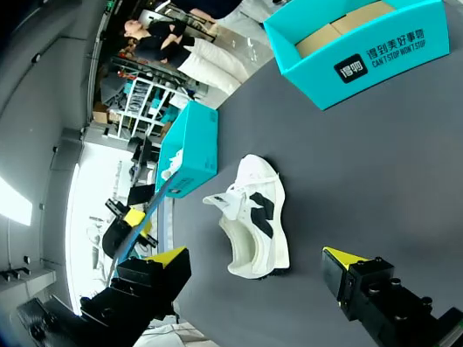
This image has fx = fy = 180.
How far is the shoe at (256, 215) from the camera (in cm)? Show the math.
Physical span ≈ 13.8 cm
Endpoints: (222, 228), (282, 206)
Span in the image = √((282 − 222)² + (228 − 206)²) = 64 px
Distance from the camera = focal length × physical span / span in the image = 180 × 13.8 / 64 = 38.8 cm
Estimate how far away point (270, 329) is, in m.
0.36
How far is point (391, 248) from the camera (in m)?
0.22
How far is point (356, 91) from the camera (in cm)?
30.0
